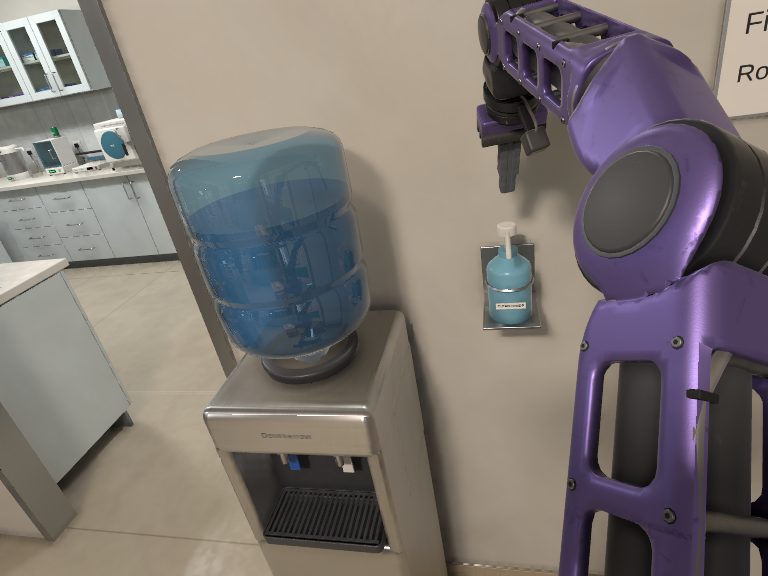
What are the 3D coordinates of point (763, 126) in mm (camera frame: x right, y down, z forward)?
(588, -250, 736)

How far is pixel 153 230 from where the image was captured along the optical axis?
4.258 m

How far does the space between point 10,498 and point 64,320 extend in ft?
2.290

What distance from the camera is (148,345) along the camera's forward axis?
3.077 metres

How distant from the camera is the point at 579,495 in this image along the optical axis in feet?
0.751

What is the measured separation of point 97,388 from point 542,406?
201.6 cm

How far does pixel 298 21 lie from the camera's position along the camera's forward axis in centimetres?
79.0

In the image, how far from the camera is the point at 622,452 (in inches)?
8.89

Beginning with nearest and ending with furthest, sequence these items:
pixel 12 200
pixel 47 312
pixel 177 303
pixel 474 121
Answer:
pixel 474 121 → pixel 47 312 → pixel 177 303 → pixel 12 200

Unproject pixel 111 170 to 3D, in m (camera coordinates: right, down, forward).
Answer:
(-2.376, -1.025, 4.137)

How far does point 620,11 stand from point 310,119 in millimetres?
520

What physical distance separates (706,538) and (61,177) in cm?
518.3

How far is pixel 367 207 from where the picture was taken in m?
0.926

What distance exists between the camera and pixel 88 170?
14.012 ft

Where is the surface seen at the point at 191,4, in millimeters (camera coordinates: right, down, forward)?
(-328, -484, 810)

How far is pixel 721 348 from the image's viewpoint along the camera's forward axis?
7.80 inches

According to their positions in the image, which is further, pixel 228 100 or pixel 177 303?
pixel 177 303

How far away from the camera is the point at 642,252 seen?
223 millimetres

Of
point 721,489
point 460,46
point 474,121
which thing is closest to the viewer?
point 721,489

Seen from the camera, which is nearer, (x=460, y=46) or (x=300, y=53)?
(x=460, y=46)

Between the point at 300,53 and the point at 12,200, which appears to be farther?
the point at 12,200

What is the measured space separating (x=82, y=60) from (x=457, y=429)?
4.463 meters

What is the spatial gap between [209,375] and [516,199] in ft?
7.424
